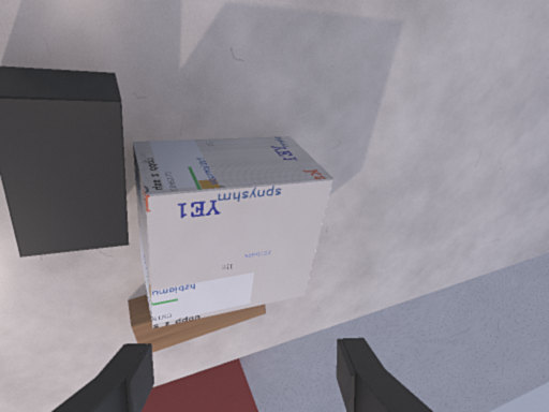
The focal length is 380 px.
Query: Can you estimate how far the box @ (226, 223) is from the point at (43, 405)? A rough figure will do.
Result: roughly 0.26 m
Query: please estimate depth for the box @ (226, 223)
A rough figure will do.
Result: roughly 0.21 m
Query: Range to the point at (260, 160)? A rough figure will do.
Result: roughly 0.23 m
Query: Is the point at (32, 191) more in the foreground than the point at (535, 230)?
Result: yep
Query: Estimate how far from the lens the point at (458, 113) is. A rough figure will do.
Result: roughly 0.32 m
